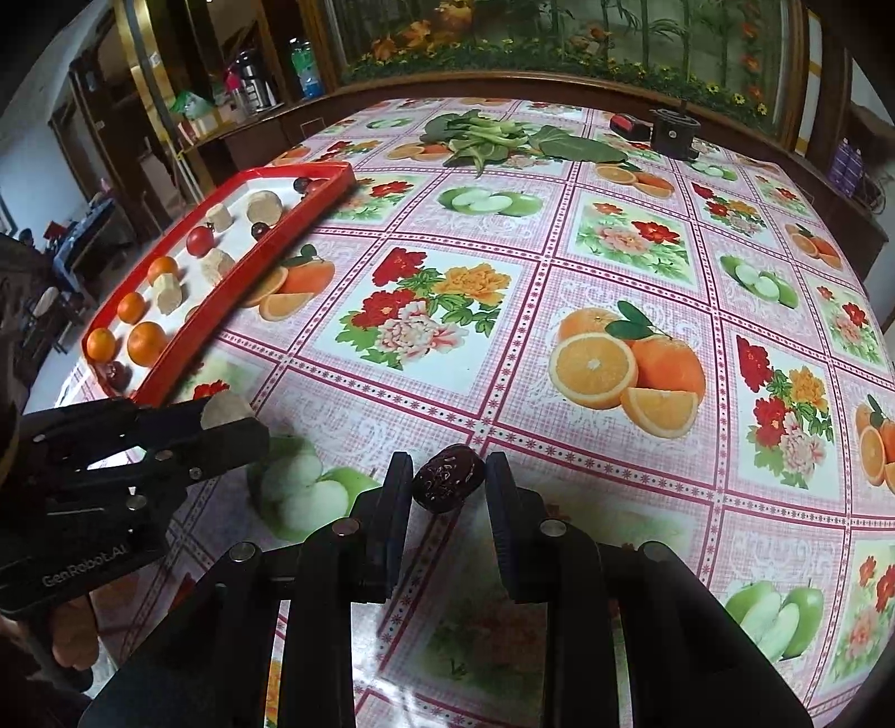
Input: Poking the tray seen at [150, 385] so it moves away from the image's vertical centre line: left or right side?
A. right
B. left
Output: A.
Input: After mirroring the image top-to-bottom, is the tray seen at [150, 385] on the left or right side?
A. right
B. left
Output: B.
